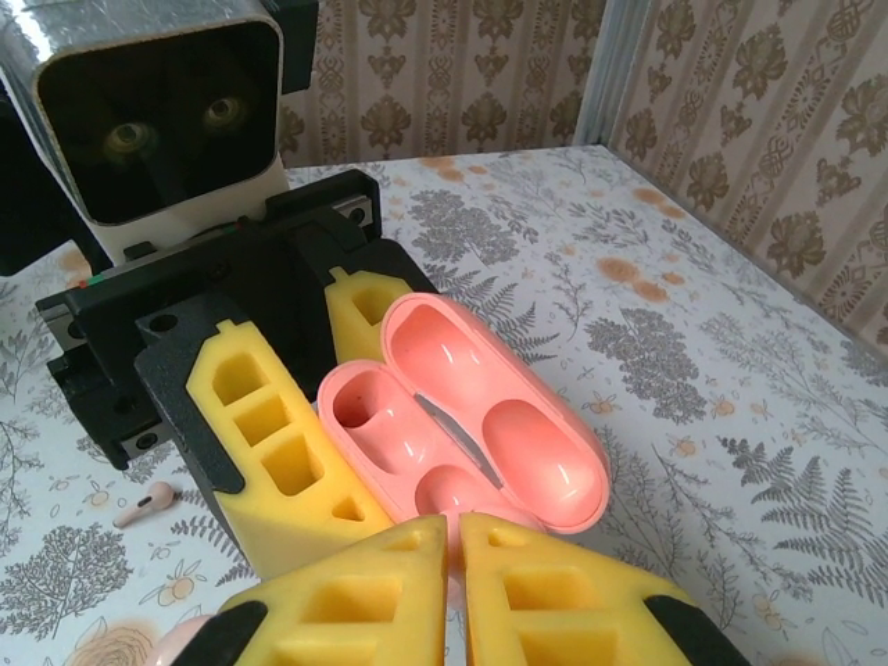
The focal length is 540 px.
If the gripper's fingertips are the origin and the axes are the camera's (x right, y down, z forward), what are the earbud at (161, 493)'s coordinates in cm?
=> (-16.5, 5.6, 21.5)
